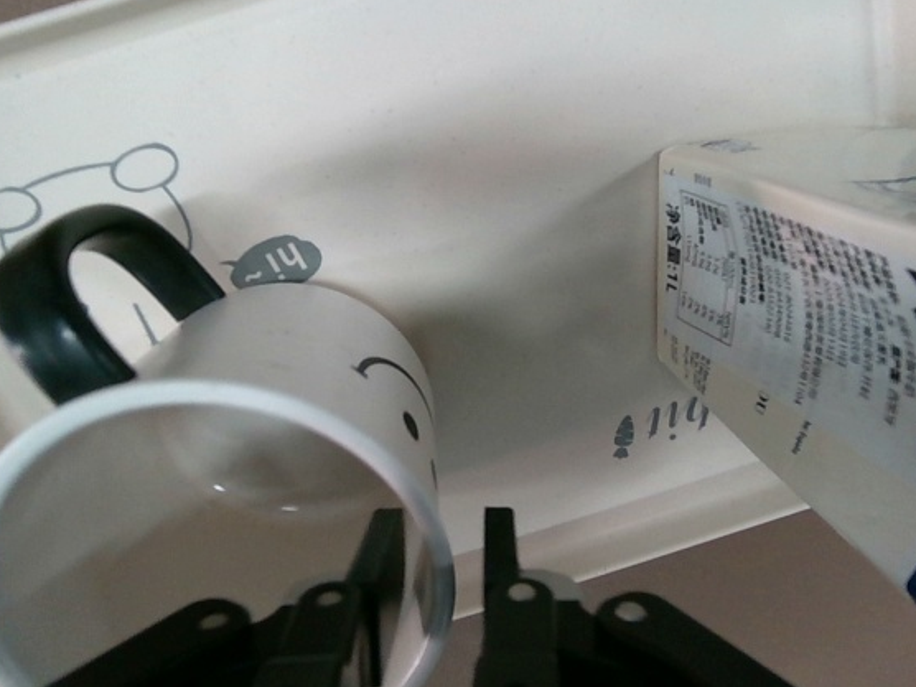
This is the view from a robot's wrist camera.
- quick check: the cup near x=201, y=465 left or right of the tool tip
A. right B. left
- B
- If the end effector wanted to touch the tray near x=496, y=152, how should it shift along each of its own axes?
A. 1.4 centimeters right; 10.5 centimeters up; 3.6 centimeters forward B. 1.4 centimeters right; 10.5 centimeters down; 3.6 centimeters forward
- A
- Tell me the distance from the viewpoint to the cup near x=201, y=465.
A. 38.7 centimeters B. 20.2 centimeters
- B
